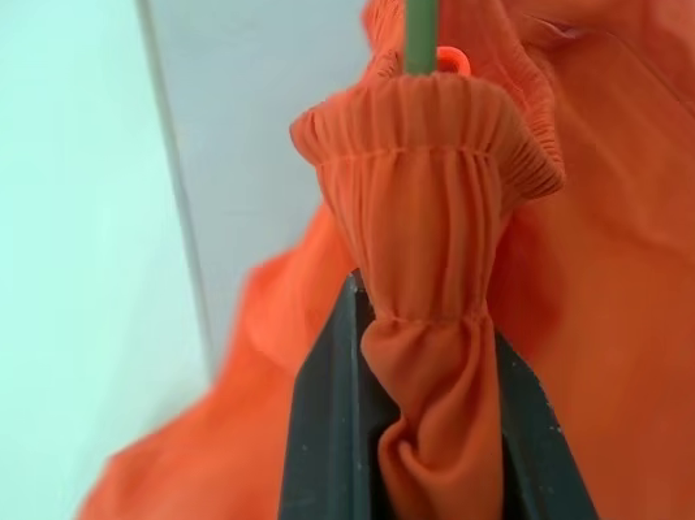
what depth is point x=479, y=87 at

Roughly 60 millimetres.

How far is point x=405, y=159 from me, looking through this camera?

Roughly 60 millimetres.

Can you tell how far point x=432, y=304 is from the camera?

Roughly 64 millimetres.

